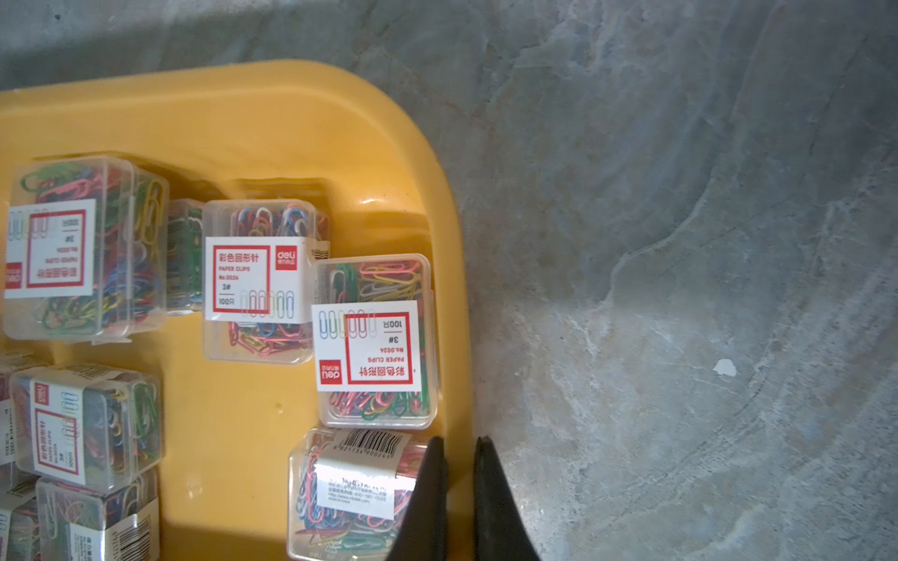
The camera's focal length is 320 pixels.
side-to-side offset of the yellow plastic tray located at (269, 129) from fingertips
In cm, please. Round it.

Maybe 7cm left.

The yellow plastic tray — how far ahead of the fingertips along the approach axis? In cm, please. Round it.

6cm forward.

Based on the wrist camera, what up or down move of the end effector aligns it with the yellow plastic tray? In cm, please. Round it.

Nudge it 8cm up.

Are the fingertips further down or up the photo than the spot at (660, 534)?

In the photo, the fingertips appear further up.

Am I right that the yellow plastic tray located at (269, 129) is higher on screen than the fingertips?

Yes.

